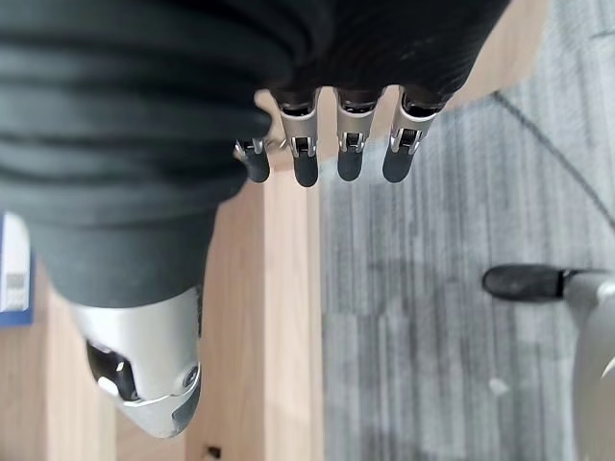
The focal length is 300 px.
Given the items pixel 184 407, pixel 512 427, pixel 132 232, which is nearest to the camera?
pixel 132 232

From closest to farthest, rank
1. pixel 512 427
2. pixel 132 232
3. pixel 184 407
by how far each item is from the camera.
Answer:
pixel 132 232
pixel 184 407
pixel 512 427

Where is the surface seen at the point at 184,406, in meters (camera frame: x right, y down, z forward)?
(-0.035, 0.053, 0.097)

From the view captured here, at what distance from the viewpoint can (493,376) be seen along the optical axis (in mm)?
540

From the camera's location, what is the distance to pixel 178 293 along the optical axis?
2.78 inches

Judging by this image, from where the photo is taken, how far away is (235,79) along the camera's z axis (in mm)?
52

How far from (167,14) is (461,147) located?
685mm

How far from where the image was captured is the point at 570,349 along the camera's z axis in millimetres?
500

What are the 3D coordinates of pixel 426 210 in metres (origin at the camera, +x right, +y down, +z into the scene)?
(0.270, -0.067, 0.618)

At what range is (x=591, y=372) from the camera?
0.21 metres

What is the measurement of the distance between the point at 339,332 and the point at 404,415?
19.5cm

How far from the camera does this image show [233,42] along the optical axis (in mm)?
47

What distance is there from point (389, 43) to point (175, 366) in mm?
96

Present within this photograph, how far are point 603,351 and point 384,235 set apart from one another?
443 millimetres

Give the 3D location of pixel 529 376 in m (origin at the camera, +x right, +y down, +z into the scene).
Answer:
(0.407, 0.230, 0.518)

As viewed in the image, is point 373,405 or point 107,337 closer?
point 107,337

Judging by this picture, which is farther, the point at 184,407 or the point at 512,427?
the point at 512,427

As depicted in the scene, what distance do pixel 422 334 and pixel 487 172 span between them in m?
0.34

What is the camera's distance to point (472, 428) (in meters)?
0.54

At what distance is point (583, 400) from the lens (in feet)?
0.69

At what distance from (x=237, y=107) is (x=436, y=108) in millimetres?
98

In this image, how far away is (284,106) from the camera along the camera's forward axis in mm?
121

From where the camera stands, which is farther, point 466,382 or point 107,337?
point 466,382
